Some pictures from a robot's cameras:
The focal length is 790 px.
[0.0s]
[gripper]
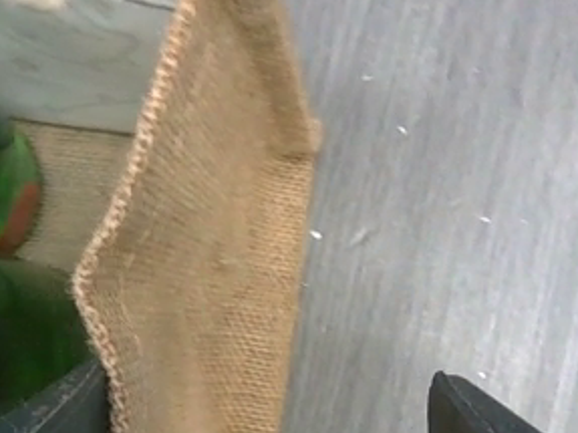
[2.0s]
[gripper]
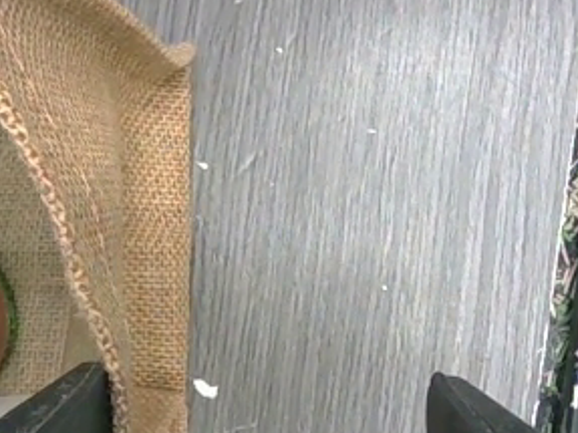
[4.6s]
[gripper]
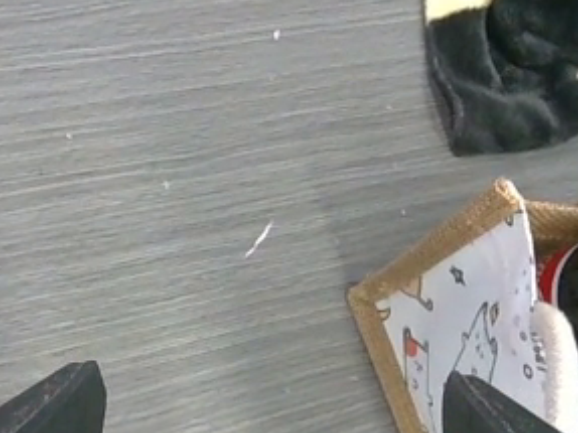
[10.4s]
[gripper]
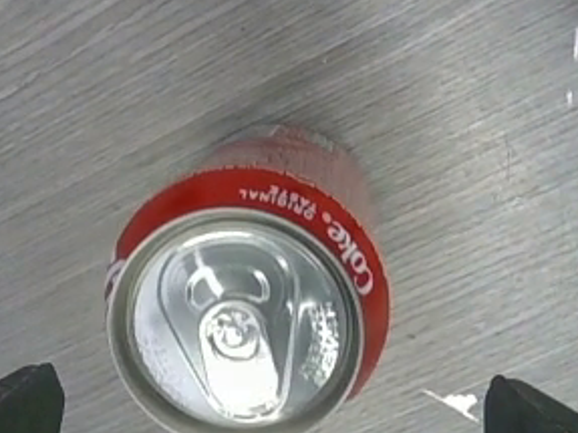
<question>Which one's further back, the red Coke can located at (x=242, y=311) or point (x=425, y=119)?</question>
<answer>Of the two, the red Coke can located at (x=242, y=311) and point (x=425, y=119), the farther is point (x=425, y=119).</answer>
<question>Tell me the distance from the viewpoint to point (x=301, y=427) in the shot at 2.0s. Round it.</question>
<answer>Looking through the camera, point (x=301, y=427) in the shot at 2.0s is about 27 cm away.</answer>
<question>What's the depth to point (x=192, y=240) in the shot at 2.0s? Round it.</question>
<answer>Point (x=192, y=240) in the shot at 2.0s appears at a camera distance of 28 cm.</answer>
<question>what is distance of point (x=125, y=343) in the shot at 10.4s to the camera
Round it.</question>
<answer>From the lens, point (x=125, y=343) in the shot at 10.4s is about 17 cm away.</answer>
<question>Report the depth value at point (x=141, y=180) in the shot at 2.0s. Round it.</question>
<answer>Relative to the camera, point (x=141, y=180) in the shot at 2.0s sits at a depth of 26 cm.</answer>
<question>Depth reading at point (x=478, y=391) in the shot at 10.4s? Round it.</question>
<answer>The picture puts point (x=478, y=391) in the shot at 10.4s at a depth of 28 cm.</answer>
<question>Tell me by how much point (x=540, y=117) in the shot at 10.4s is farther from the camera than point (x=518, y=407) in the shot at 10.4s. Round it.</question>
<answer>The additional distance from the camera to point (x=540, y=117) in the shot at 10.4s, beyond point (x=518, y=407) in the shot at 10.4s, is 14 cm.</answer>
